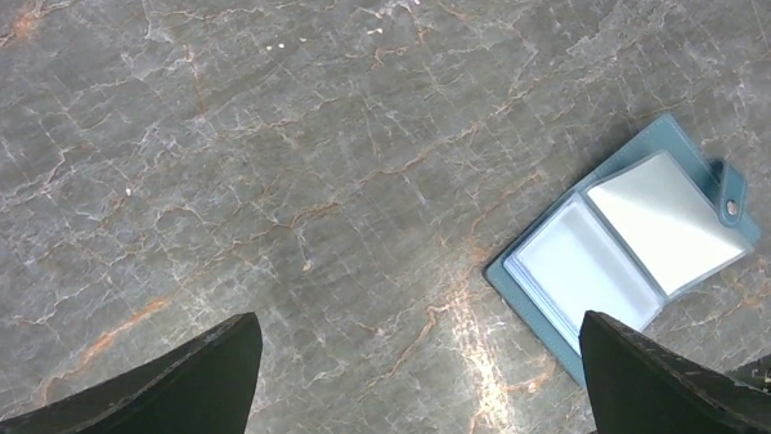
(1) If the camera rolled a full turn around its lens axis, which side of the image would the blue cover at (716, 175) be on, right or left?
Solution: Right.
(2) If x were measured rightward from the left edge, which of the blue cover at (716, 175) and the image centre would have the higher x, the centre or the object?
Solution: The object.
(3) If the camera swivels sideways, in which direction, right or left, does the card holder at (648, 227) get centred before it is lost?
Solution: Right.
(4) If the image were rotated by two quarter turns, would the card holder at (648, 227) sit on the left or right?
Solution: Left.
